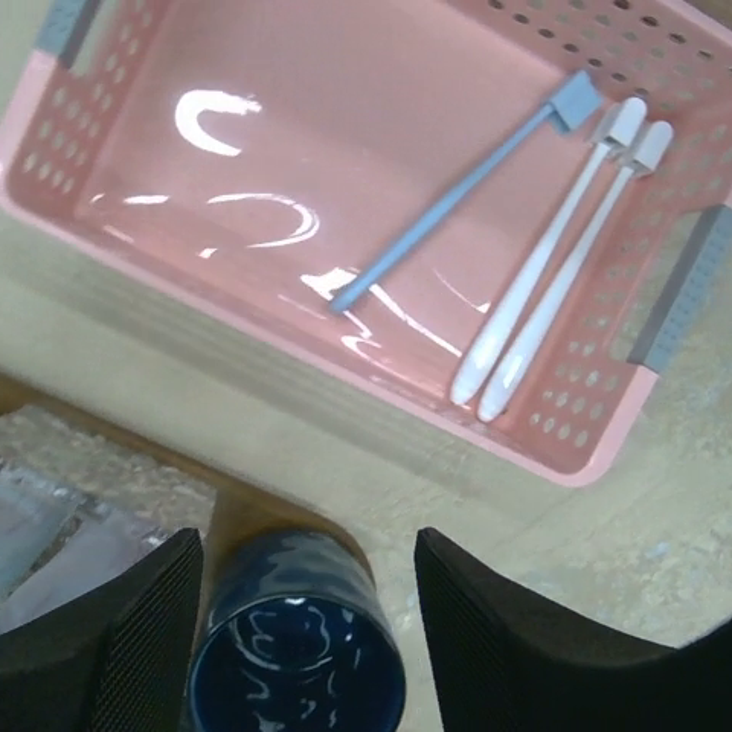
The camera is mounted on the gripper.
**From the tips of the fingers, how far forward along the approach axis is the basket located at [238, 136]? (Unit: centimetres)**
~25.8 cm

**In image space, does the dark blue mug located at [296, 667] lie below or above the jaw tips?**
Below

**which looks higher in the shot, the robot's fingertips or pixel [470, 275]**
Pixel [470, 275]

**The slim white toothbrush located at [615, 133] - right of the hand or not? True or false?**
True

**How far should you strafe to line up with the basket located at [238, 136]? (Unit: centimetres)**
Left: 3.7 cm

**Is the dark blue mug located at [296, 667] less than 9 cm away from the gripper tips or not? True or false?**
False

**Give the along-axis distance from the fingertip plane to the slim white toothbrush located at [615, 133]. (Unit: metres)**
~0.255 m

